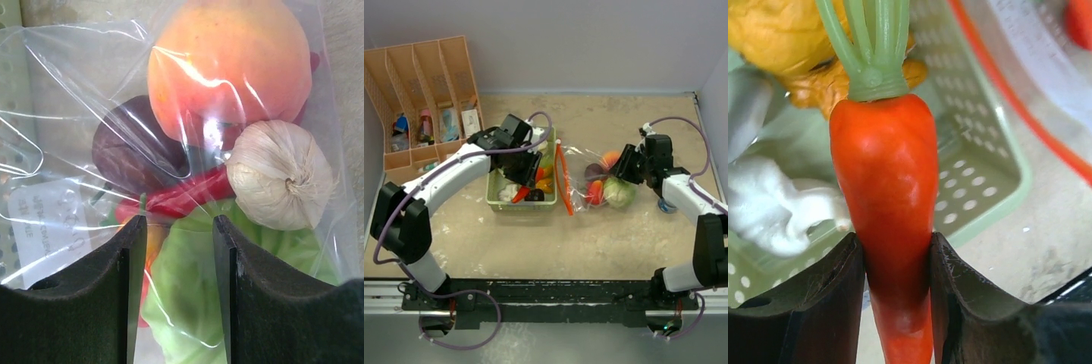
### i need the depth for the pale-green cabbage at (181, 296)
14.4 cm

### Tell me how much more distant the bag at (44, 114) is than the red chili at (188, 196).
10.5 cm

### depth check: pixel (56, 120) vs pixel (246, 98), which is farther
pixel (56, 120)

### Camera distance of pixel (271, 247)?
14.6 cm

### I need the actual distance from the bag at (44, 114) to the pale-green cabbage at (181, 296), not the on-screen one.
20.2 cm

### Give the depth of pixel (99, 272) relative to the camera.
8.2 cm

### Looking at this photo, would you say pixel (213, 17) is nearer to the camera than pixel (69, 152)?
yep

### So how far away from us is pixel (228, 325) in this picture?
10.2 cm

